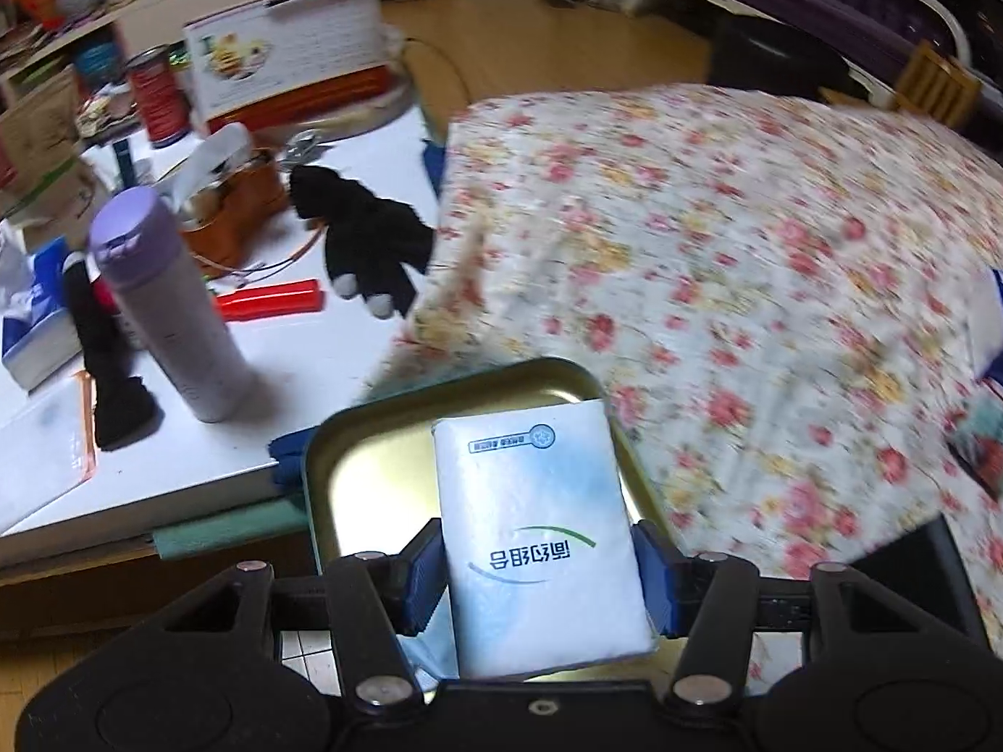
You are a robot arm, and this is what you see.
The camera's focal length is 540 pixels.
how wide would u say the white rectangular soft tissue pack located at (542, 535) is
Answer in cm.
4.5 centimeters
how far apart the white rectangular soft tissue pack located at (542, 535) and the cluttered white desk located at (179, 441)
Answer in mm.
355 millimeters
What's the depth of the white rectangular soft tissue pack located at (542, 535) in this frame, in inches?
5.1 inches
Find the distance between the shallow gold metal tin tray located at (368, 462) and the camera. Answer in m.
0.342 meters
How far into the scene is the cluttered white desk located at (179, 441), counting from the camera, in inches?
13.6 inches
